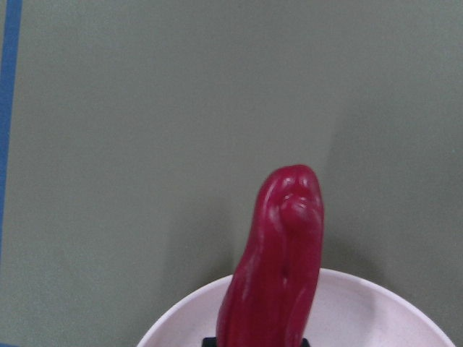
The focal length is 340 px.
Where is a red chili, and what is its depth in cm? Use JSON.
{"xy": [269, 296], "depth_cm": 14.8}
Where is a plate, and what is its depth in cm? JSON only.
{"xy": [354, 312], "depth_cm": 18.6}
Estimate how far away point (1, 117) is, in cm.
21.0
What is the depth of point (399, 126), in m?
0.189
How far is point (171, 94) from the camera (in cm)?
19.9
